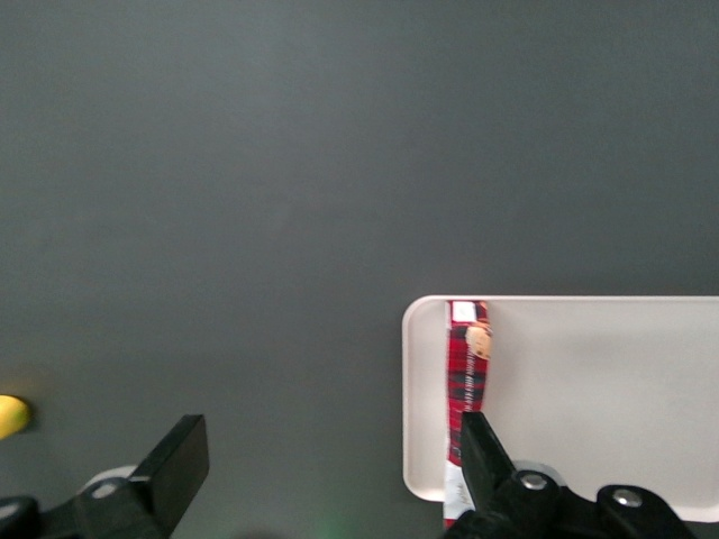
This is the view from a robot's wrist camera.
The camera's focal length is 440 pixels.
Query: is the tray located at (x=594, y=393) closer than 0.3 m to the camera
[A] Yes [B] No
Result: [B] No
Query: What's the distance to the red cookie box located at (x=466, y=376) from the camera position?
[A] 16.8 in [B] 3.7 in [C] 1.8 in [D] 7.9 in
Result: [A] 16.8 in
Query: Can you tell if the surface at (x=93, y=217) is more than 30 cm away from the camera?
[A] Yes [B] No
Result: [A] Yes
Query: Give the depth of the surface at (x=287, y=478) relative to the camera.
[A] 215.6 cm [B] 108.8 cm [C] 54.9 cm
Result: [C] 54.9 cm
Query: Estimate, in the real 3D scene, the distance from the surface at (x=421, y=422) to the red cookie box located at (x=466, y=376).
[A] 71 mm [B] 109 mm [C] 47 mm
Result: [B] 109 mm
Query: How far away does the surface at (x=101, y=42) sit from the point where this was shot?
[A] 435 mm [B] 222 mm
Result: [A] 435 mm
